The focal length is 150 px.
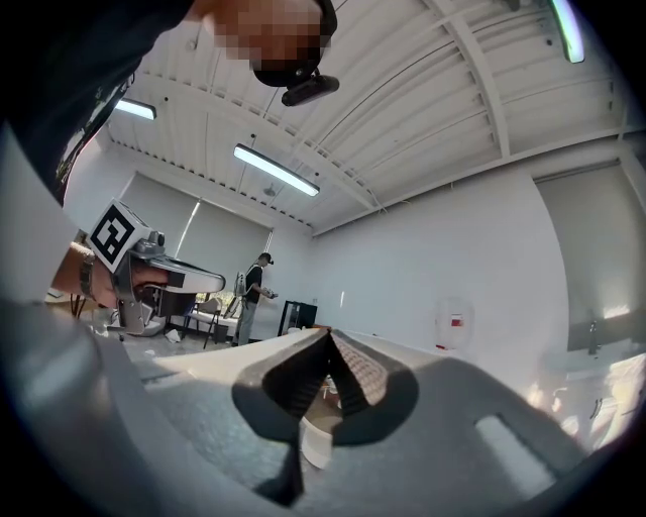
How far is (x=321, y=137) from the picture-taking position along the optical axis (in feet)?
5.508

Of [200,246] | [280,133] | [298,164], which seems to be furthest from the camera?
[200,246]

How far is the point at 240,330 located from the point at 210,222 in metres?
2.488

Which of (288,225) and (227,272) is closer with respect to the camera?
(227,272)

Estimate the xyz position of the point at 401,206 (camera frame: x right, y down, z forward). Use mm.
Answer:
(1266, -778, 2296)

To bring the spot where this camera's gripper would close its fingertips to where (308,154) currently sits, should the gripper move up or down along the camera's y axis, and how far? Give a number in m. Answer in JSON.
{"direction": "up", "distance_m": 1.377}

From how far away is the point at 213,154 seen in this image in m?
2.057

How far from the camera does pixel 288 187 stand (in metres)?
2.746

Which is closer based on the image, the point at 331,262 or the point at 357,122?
the point at 357,122

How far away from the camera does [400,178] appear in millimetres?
2035

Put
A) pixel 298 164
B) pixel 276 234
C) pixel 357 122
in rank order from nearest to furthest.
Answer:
1. pixel 357 122
2. pixel 298 164
3. pixel 276 234

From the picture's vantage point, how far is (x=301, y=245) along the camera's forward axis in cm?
410.6

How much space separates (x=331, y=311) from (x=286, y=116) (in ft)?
10.393

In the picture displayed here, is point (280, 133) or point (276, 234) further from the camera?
point (276, 234)

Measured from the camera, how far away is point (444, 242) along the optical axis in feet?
5.156

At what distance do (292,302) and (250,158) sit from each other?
248.4 cm

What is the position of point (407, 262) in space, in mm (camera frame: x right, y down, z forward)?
(1131, 118, 1924)

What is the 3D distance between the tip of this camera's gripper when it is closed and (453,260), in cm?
198.3

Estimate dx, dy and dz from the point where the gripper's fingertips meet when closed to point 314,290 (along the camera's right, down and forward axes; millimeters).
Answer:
(-239, 822, 3414)

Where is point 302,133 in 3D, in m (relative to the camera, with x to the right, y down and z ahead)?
(-0.290, -1.542, 1.643)

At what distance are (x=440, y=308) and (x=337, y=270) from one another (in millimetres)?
2064

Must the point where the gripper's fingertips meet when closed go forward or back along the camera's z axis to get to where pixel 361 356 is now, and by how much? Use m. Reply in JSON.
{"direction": "back", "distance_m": 0.027}

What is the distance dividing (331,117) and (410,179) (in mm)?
1426

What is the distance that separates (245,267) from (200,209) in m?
1.765

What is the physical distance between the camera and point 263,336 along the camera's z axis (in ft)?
10.206

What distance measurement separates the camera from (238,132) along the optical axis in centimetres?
165.2

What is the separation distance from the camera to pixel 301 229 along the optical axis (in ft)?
13.197
